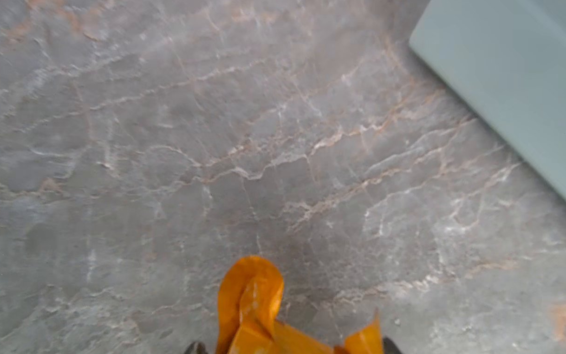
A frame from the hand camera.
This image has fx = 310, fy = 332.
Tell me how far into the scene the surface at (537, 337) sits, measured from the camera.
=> The camera is 11.5 cm from the surface at (537, 337).
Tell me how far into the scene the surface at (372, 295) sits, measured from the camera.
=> The camera is 12.0 cm from the surface at (372, 295).
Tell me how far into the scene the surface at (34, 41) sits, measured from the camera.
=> The camera is 14.5 cm from the surface at (34, 41).
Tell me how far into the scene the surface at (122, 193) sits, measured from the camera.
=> The camera is 13.4 cm from the surface at (122, 193).
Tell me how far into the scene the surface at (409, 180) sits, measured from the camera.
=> The camera is 12.5 cm from the surface at (409, 180).
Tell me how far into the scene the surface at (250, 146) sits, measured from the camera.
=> The camera is 13.2 cm from the surface at (250, 146).
